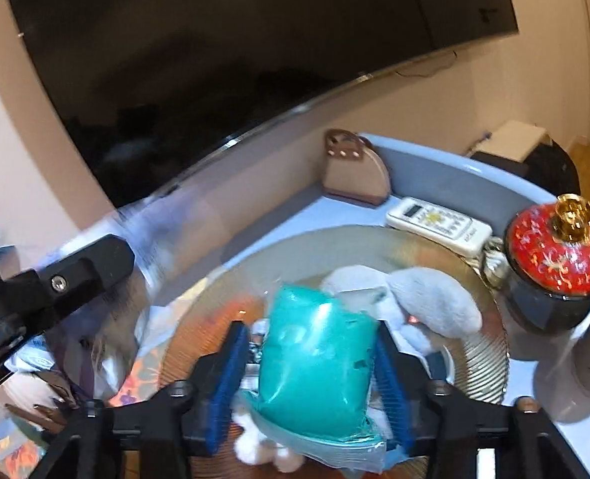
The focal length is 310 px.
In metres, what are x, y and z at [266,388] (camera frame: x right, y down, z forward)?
(-0.010, 0.052, 0.098)

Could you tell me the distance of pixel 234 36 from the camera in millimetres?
289

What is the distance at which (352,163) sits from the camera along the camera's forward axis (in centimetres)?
42.6

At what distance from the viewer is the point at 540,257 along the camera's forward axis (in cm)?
17.1

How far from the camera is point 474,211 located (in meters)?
0.320

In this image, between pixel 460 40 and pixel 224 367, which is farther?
pixel 460 40

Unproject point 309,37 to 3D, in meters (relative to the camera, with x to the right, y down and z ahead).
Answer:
(0.016, -0.254, 0.327)

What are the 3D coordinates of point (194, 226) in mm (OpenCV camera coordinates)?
(-160, -21, 473)

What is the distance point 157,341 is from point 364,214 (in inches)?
13.52

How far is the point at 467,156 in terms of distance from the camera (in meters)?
0.746

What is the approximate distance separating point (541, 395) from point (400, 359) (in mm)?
209

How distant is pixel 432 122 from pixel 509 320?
0.558 m

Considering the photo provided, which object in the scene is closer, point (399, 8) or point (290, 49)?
point (290, 49)

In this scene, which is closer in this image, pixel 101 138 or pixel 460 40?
pixel 101 138

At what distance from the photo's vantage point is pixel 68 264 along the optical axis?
0.281ft

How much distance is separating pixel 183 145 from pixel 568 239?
0.374m

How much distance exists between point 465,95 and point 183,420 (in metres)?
0.885

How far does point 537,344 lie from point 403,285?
6.27 inches

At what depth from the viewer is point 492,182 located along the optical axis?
10.90 inches

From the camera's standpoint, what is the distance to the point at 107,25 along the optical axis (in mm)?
217

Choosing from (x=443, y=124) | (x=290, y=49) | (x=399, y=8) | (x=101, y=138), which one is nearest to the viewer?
(x=101, y=138)

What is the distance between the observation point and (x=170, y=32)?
0.255 metres

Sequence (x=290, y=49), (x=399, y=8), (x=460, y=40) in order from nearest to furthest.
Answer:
(x=290, y=49)
(x=399, y=8)
(x=460, y=40)
